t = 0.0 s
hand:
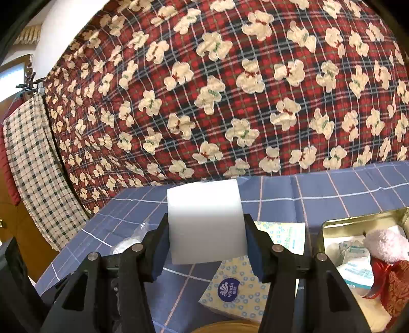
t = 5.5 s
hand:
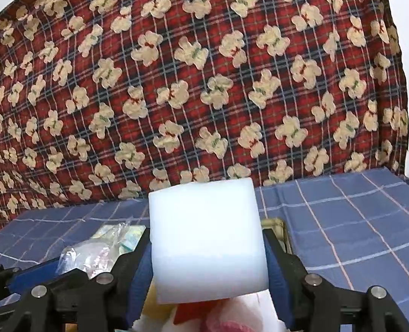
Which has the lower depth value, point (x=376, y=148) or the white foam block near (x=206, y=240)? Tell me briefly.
The white foam block near (x=206, y=240) is in front.
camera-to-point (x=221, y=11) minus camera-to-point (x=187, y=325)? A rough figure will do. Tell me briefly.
Just about 229 millimeters.
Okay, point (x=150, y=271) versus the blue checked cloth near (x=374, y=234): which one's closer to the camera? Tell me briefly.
It's point (x=150, y=271).
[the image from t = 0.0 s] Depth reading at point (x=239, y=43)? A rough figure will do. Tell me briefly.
About 223 millimeters from the camera.
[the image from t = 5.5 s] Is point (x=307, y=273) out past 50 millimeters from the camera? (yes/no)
yes
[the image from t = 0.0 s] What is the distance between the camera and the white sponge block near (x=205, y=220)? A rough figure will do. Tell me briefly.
I'd estimate 99 millimeters.
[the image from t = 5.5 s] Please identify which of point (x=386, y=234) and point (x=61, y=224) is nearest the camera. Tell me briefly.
It's point (x=386, y=234).
